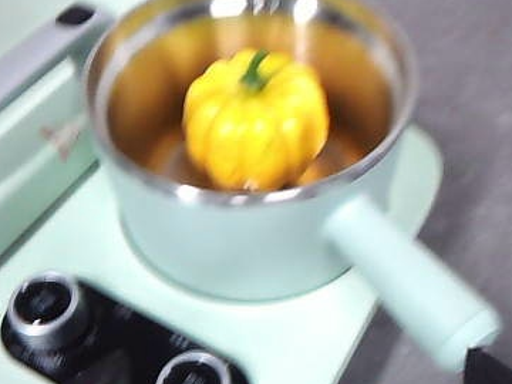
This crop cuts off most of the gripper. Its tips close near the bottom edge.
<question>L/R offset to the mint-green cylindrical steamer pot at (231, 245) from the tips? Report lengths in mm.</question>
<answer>left by 29</answer>
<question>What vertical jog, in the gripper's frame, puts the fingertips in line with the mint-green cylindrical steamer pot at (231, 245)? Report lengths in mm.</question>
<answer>down by 43</answer>
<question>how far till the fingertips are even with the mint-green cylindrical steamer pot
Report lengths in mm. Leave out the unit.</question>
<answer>159</answer>
